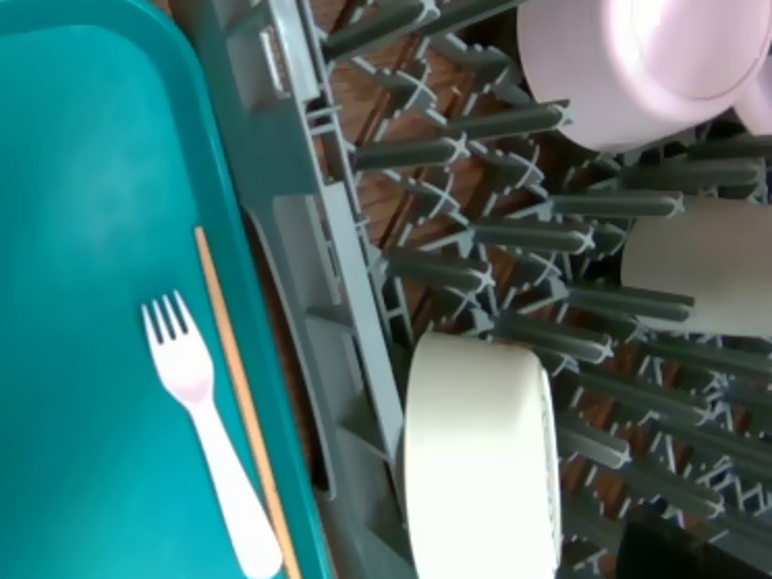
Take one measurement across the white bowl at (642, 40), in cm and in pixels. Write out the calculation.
Physical size: about 11.0 cm
Edge pixels: (517, 38), (770, 38)
Size in the image = 770 - 517 = 253 px
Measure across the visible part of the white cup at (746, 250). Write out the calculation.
Physical size: about 6.3 cm
Edge pixels: (740, 336), (750, 203)
Size in the image = sqrt((750 - 740)^2 + (336 - 203)^2) = 133 px
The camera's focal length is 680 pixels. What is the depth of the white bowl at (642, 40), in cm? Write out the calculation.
Distance = focal length * physical size / size in the image = 680 * 11.0 / 253 = 29.6 cm
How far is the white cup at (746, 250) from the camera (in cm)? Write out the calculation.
Distance = focal length * physical size / size in the image = 680 * 6.3 / 133 = 32.2 cm
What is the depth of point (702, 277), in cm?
32.1
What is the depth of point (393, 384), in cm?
24.9
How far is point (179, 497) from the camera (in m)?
0.330
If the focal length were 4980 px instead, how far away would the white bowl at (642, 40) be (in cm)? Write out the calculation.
Distance = focal length * physical size / size in the image = 4980 * 11.0 / 253 = 216.5 cm
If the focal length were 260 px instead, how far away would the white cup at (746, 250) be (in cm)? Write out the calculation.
Distance = focal length * physical size / size in the image = 260 * 6.3 / 133 = 12.3 cm
